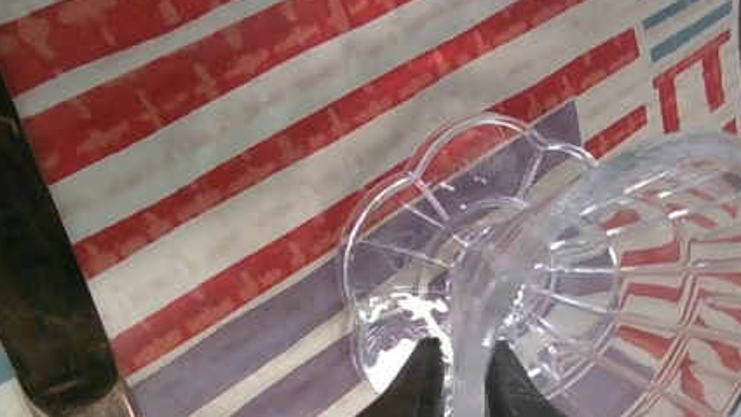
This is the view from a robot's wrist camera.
Question: If the camera-carrying gripper advances 3 cm, do the fingertips stop short of the point even with the placemat at x=236, y=32?
Answer: Yes

Question: Which way — left or right — should the gripper slide to line up with the placemat at x=236, y=32?
Answer: Left

